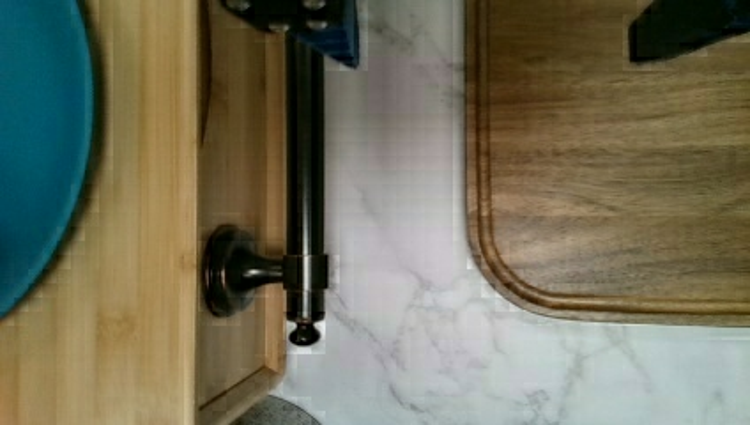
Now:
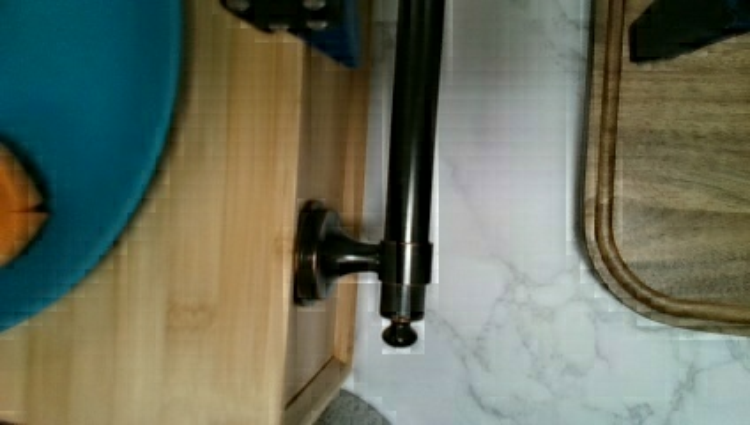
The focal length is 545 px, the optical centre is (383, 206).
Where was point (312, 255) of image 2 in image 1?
[221, 271]
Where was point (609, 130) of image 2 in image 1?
[484, 153]
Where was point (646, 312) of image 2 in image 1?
[528, 307]
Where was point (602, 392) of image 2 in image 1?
[502, 382]
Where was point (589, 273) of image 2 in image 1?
[480, 276]
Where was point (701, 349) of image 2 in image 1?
[584, 338]
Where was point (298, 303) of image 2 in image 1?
[215, 316]
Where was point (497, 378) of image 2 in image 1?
[412, 376]
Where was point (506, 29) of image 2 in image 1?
[398, 73]
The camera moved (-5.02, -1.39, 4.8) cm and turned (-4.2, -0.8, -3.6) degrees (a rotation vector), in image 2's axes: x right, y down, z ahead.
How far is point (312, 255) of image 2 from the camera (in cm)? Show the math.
Match in image 1: (221, 271)
Lens distortion: small
Without the rotation = (221, 271) rotated by (4.2, 0.8, 3.6) degrees = (228, 221)
Parallax in x = 228 − 312 = -84 px
Pixels from centre = 228 − 383 = -155 px
Depth = (focal length × move right − pixels from centre × move ahead) / parallax = (545 × (-5.02) − (-155) × 4.8) / (-84) = (-2735.9 − (-744)) / (-84) = -1991.9 / (-84) = 23.7 cm
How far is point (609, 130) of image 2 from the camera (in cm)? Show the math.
Match in image 1: (484, 153)
Lens distortion: small
Without the rotation = (484, 153) rotated by (4.2, 0.8, 3.6) degrees = (497, 119)
Parallax in x = 497 − 609 = -112 px
Pixels from centre = 497 − 383 = 114 px
Depth = (focal length × move right − pixels from centre × move ahead) / parallax = (545 × (-5.02) − 114 × 4.8) / (-112) = (-2735.9 − 547.2) / (-112) = -3283.1 / (-112) = 29.3 cm
